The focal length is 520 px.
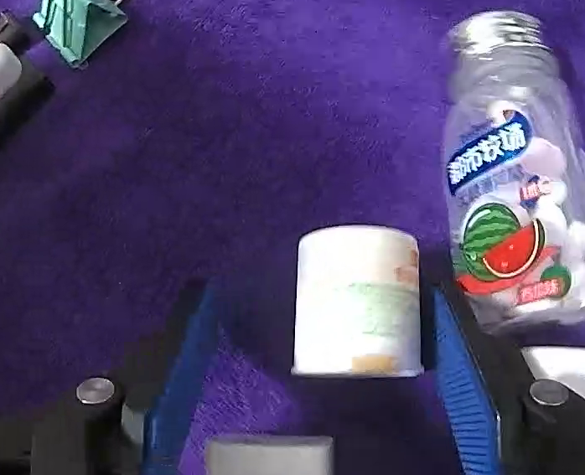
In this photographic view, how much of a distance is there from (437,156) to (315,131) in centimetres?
3.6

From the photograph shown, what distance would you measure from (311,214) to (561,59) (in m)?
0.087

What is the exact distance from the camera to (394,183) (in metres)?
0.140

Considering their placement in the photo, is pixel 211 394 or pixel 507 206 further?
pixel 211 394

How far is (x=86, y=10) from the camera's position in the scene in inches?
6.12

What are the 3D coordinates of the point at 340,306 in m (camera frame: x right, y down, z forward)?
(0.010, 0.014, 0.104)

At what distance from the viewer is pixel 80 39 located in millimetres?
164

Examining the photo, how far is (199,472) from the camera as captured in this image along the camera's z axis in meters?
0.126

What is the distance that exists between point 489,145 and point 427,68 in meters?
0.050

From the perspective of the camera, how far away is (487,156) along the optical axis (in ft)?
0.355

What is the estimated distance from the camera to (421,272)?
132 millimetres

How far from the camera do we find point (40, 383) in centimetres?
14.0

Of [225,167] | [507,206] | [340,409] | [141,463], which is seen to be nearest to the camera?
[141,463]

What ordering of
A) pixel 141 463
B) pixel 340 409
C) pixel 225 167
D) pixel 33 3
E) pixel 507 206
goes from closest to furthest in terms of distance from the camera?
1. pixel 141 463
2. pixel 507 206
3. pixel 340 409
4. pixel 225 167
5. pixel 33 3

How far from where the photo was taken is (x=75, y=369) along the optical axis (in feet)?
0.459

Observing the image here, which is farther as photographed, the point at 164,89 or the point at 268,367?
the point at 164,89

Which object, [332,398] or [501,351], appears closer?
[501,351]

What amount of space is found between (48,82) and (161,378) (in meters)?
0.132

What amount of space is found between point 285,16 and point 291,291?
9.2 centimetres

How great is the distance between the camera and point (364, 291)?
10.4cm

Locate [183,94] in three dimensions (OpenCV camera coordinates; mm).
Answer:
(-36, -46, 161)

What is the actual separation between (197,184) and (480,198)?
8.2cm

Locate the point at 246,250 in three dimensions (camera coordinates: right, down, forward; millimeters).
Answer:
(-13, 4, 142)
